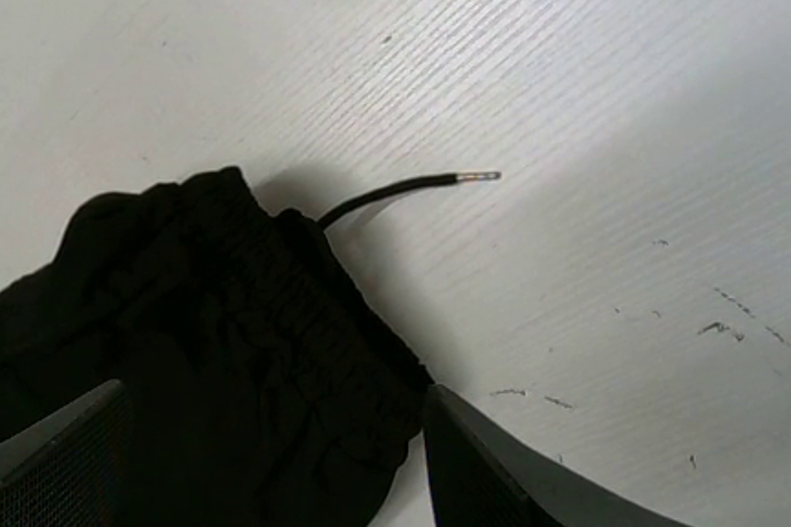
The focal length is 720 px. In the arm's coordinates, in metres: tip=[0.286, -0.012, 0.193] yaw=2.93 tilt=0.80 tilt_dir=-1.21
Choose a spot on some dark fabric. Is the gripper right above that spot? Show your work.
Dark fabric: at (277, 396)
Going straight down, the gripper lands at: (498, 265)
Gap right in the picture: about -0.087 m
Gap up in the picture: about -0.063 m
Picture right, in the arm's axes = (cos(yaw), sin(yaw)) = (cos(2.93), sin(2.93)) = (-0.978, 0.210)
Picture up, in the arm's axes = (-sin(yaw), cos(yaw)) = (-0.210, -0.978)
Move = gap right * picture right + gap up * picture up = -0.087 * (-0.978, 0.210) + (-0.063) * (-0.210, -0.978) = (0.098, 0.043) m
Goal = tip + move = (0.286, -0.012) + (0.098, 0.043) = (0.384, 0.031) m
Length of the move = sqrt(0.098^2 + 0.043^2) = 0.107 m
Lined up (within 0.02 m)? 0.107 >= 0.02, so no
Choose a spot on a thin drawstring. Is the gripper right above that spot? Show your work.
Thin drawstring: at (444, 180)
Going straight down, the gripper lands at: (498, 265)
Gap right in the picture: about -0.026 m
Gap up in the picture: about 0.034 m
Picture right, in the arm's axes = (cos(yaw), sin(yaw)) = (cos(2.93), sin(2.93)) = (-0.978, 0.210)
Picture up, in the arm's axes = (-sin(yaw), cos(yaw)) = (-0.210, -0.978)
Move = gap right * picture right + gap up * picture up = -0.026 * (-0.978, 0.210) + 0.034 * (-0.210, -0.978) = (0.018, -0.039) m
Goal = tip + move = (0.286, -0.012) + (0.018, -0.039) = (0.304, -0.051) m
Length of the move = sqrt(0.018^2 + (-0.039)^2) = 0.043 m
Lined up (within 0.02 m)? 0.043 >= 0.02, so no
